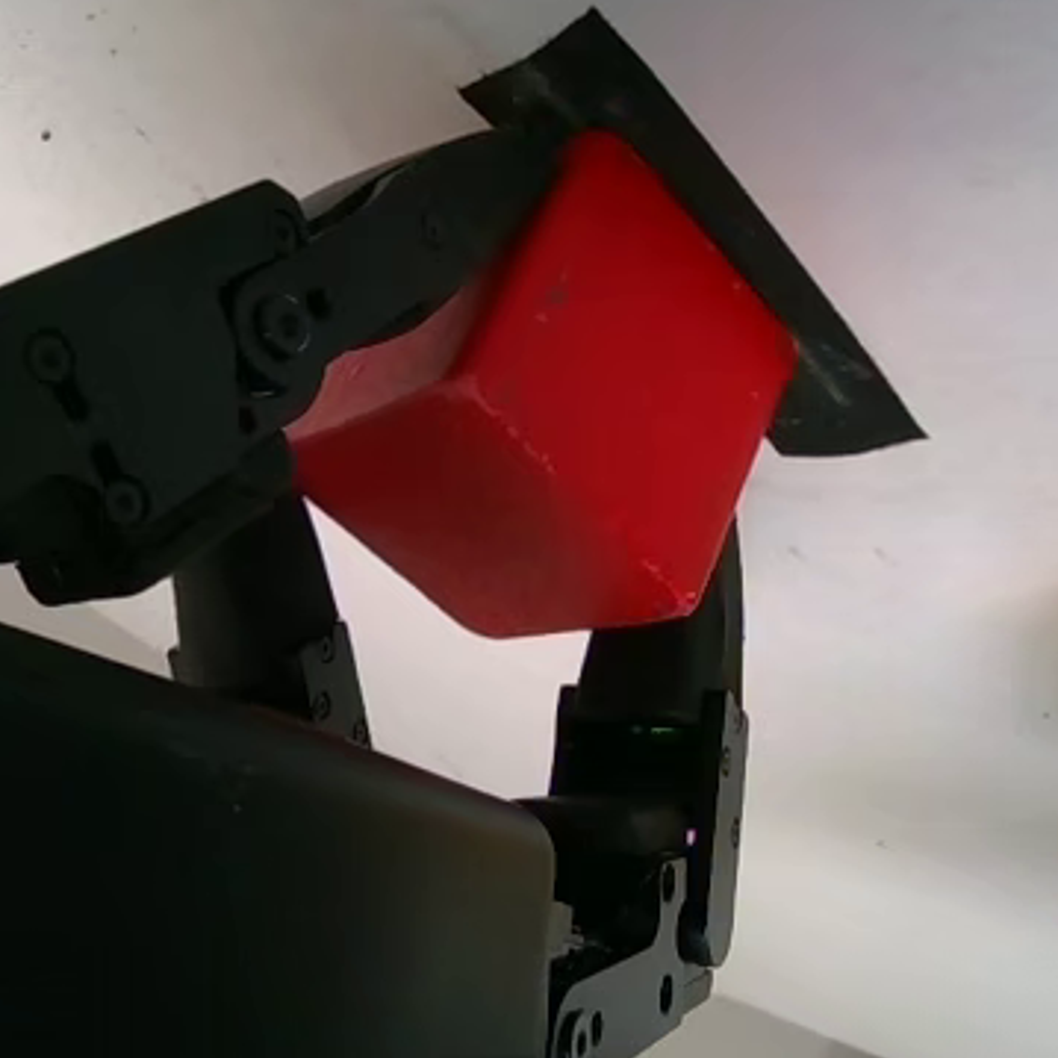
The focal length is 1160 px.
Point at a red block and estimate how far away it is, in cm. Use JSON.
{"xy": [540, 455], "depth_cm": 12.9}
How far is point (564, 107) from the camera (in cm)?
15.6
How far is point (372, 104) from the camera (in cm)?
17.6
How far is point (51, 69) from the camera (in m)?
0.21
